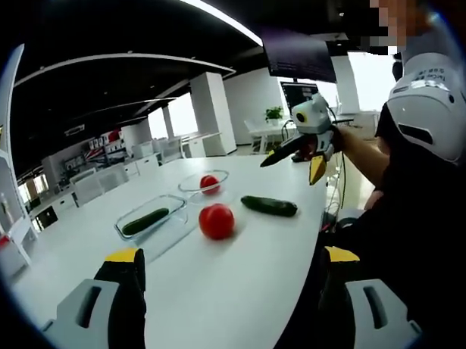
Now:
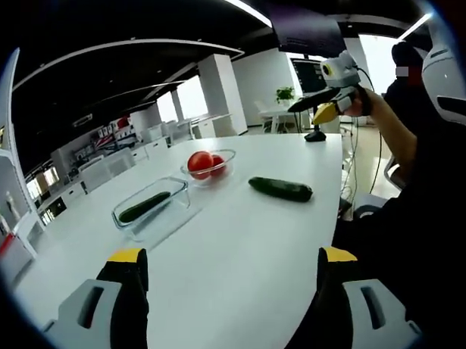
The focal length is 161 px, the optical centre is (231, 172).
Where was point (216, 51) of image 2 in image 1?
[208, 70]
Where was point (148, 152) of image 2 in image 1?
[139, 168]
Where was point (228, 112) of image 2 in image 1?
[218, 131]
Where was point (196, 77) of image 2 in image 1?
[188, 94]
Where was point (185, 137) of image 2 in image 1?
[175, 154]
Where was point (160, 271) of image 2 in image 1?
[165, 278]
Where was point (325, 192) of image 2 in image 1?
[308, 208]
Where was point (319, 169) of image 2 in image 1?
[304, 188]
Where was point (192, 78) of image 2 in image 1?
[183, 95]
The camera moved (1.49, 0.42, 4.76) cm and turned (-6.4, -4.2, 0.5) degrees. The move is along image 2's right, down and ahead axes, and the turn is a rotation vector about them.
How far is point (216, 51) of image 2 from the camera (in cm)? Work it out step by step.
In image 1: (208, 70)
Lens distortion: too large to triangulate
Estimated depth ~ 361.6 cm
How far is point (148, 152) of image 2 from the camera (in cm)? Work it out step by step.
In image 1: (139, 168)
Lens distortion: too large to triangulate
Estimated depth ~ 227.4 cm
